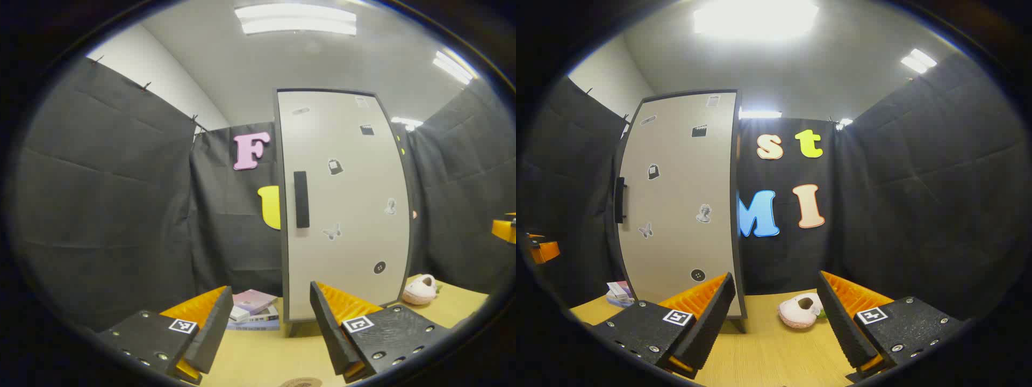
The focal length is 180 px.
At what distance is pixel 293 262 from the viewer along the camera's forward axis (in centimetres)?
40.6

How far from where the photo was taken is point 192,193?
1.208 meters

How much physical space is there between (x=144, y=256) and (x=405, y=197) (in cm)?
116.0

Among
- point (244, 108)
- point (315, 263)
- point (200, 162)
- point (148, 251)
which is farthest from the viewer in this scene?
point (244, 108)

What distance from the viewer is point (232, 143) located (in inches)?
52.70

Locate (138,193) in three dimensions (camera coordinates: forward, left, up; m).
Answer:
(0.779, 0.660, -0.001)

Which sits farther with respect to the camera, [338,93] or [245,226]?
[245,226]

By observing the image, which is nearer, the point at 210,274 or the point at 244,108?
the point at 210,274

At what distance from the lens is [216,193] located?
1.184m

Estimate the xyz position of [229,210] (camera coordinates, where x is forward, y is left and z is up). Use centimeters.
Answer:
(113.2, 19.3, -12.9)

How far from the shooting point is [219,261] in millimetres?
1024

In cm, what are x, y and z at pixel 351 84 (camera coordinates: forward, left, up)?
(184.4, -142.0, 192.2)

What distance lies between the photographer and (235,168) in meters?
1.254

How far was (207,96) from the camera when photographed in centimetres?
237.2

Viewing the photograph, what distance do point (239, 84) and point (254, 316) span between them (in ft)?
9.881

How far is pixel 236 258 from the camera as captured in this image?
1.011 meters

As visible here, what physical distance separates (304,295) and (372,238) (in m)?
0.258

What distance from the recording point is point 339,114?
459mm

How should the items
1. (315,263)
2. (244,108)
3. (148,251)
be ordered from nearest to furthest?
(315,263) < (148,251) < (244,108)

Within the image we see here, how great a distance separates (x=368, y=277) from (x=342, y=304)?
1.317ft

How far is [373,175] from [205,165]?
1154 millimetres

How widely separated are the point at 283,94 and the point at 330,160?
1.074 feet

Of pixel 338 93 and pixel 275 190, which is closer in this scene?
pixel 338 93
